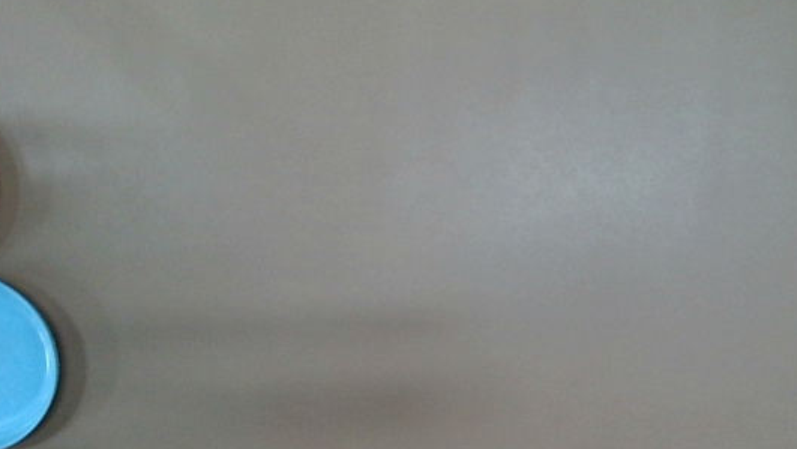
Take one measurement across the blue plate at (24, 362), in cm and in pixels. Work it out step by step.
Actual span ~ 15.1 cm
Edge pixels: (24, 298), (24, 437)
Span in the image = 437 - 298 = 139 px
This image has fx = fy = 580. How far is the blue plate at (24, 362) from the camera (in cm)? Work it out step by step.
Distance = focal length * actual span / span in the image = 580 * 15.1 / 139 = 63.0 cm
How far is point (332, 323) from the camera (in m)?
0.628
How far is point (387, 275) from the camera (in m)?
0.621
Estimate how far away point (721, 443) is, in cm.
63.9
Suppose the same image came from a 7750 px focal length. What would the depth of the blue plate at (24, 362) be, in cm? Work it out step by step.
Distance = focal length * actual span / span in the image = 7750 * 15.1 / 139 = 841.9 cm
